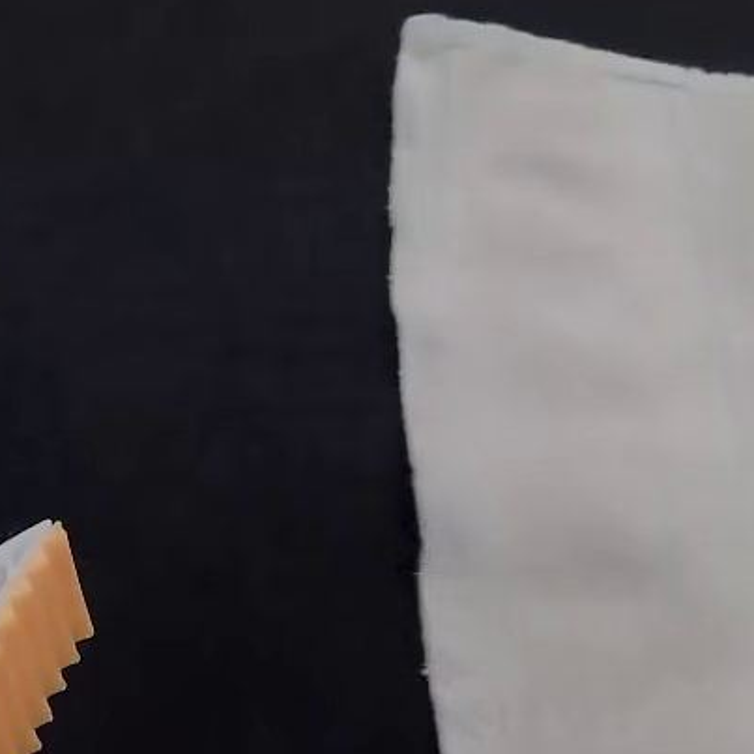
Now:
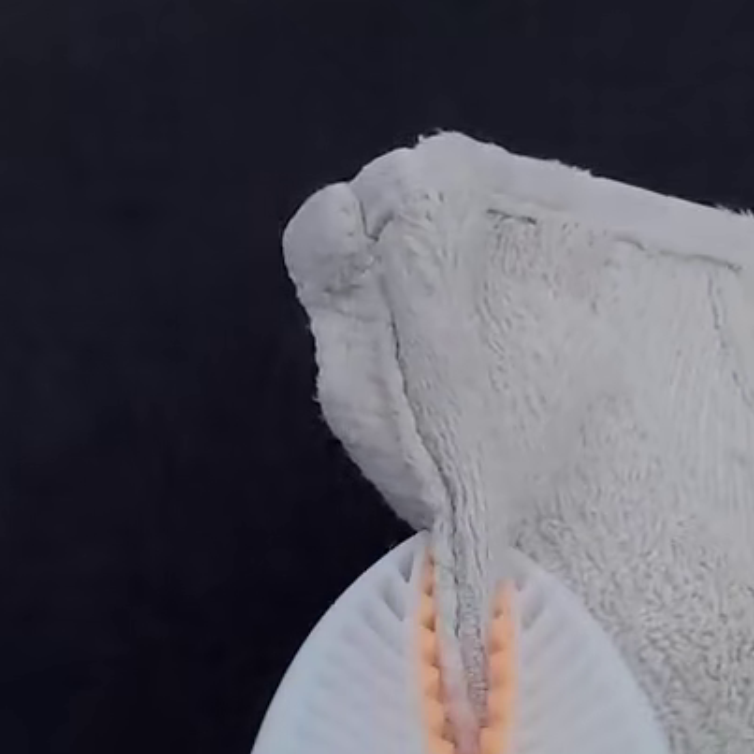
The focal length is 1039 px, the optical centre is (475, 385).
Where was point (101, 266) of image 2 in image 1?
out of view
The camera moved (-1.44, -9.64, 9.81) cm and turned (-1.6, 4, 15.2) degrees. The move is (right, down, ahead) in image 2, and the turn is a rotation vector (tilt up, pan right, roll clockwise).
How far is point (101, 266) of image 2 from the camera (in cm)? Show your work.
In image 1: out of view, so can't triangulate
Depth ≈ 18.6 cm
